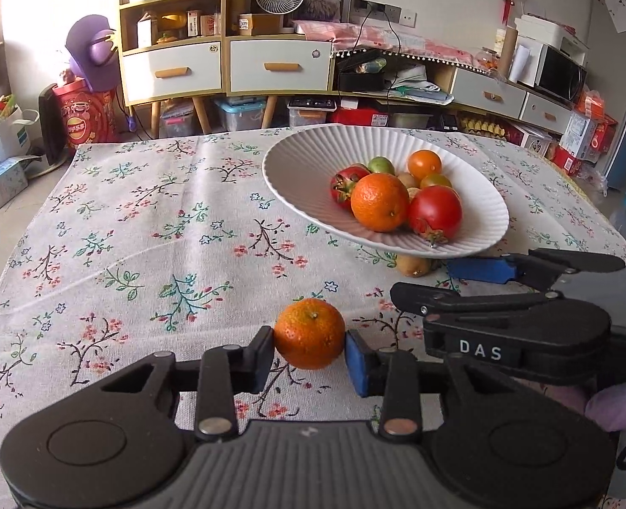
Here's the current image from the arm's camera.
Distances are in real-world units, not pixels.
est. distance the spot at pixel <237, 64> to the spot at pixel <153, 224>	95.1cm
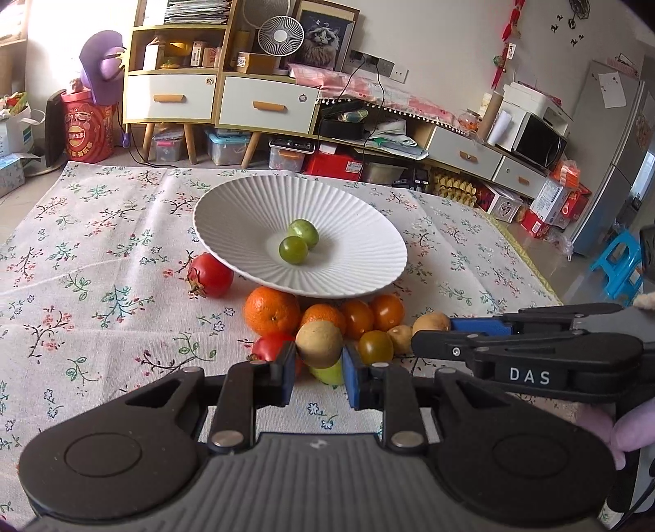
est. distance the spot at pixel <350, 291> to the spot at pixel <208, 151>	121.9cm
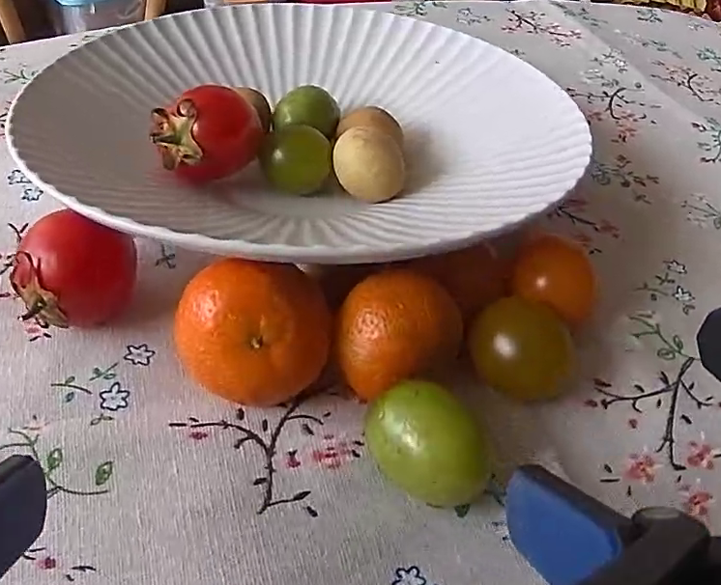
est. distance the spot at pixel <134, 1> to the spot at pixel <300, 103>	102.2cm
